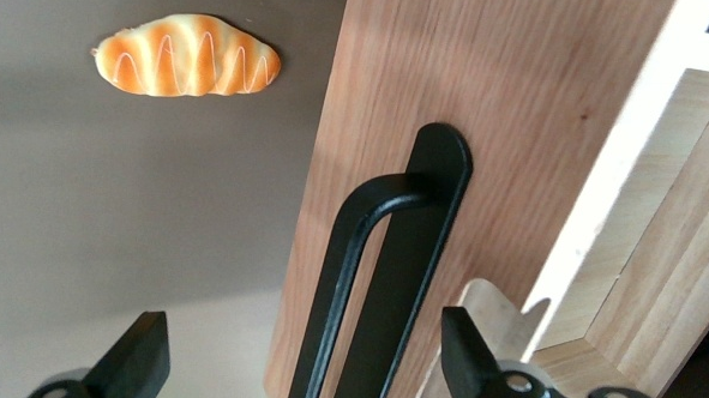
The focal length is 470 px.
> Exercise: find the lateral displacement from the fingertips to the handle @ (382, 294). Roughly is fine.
Right: 3 centimeters
